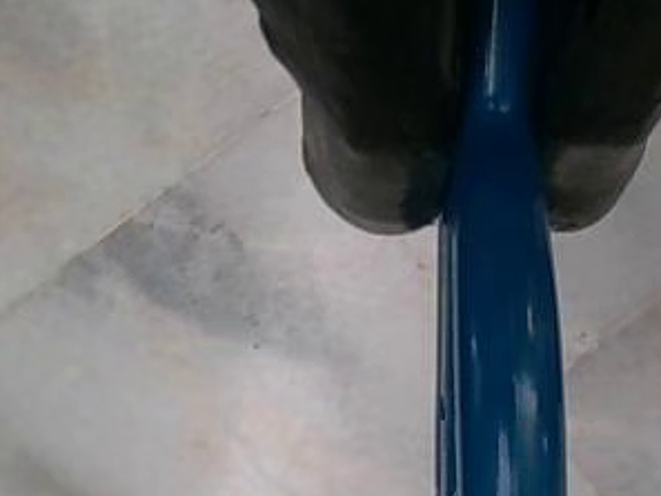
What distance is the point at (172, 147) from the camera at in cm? Roughly 66.5 cm from the viewpoint.
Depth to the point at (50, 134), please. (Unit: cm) Roughly 68.4 cm.
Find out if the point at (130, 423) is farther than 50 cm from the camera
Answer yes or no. Yes.
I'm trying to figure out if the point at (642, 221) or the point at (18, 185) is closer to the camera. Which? The point at (642, 221) is closer to the camera.
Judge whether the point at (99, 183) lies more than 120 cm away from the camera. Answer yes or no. No.
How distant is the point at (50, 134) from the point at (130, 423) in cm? Looks like 22.1 cm.
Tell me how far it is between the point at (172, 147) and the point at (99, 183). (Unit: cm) About 6.2 cm, straight-line.
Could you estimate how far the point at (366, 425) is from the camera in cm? Close to 65.0 cm.
